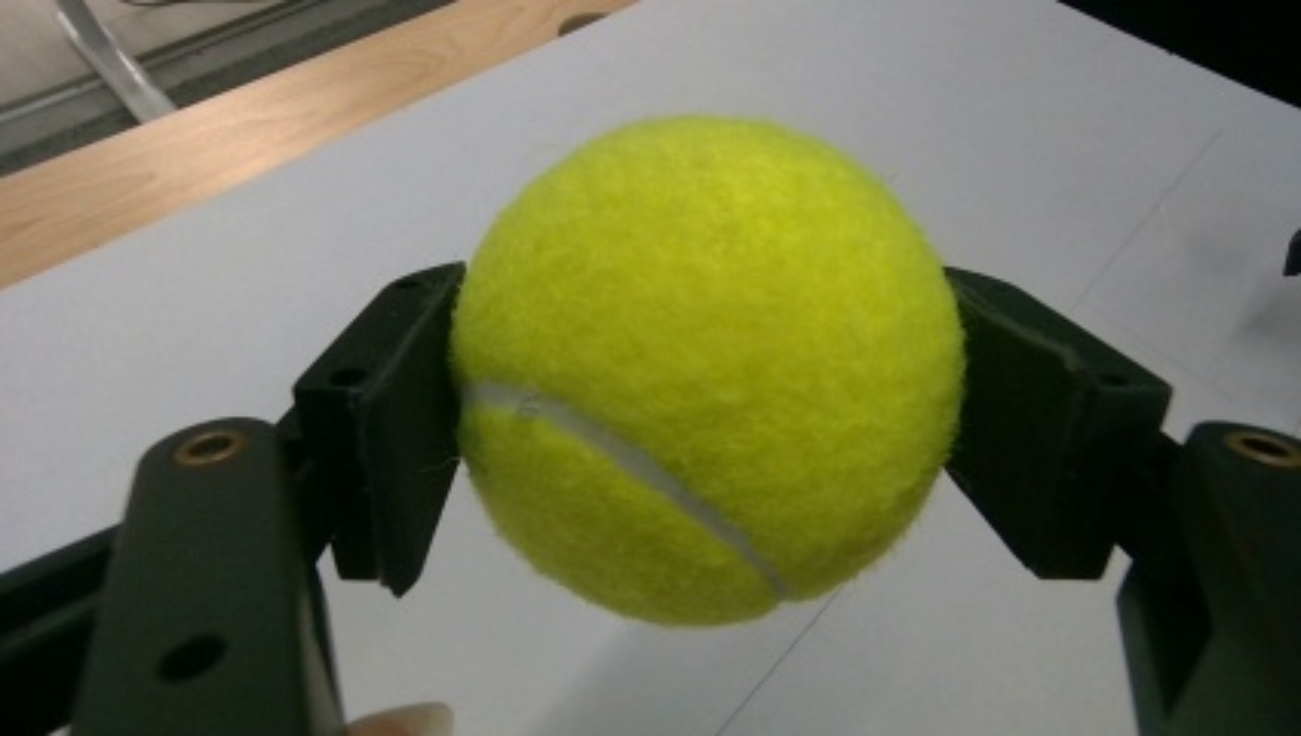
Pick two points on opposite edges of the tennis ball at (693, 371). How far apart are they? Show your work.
Actual span ≈ 6.6 cm
Endpoints: (455, 371), (961, 371)
Apparent span = 961 − 455 = 506 px
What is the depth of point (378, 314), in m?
0.09
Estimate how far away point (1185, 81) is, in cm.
40.6
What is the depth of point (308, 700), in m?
0.05
